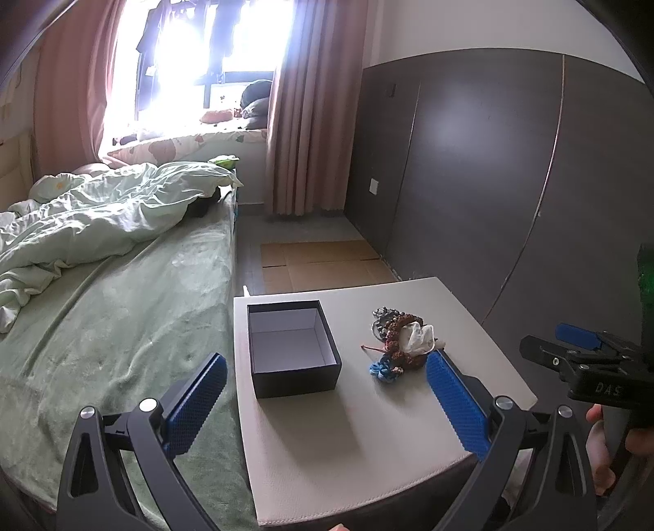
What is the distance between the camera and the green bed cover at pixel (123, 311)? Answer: approximately 0.352 m
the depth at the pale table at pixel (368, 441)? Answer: approximately 0.250 m
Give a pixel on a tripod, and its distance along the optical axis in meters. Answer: not in frame
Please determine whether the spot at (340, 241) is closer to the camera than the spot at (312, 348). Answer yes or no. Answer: no
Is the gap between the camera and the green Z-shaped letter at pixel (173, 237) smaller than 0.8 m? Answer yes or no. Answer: not in view
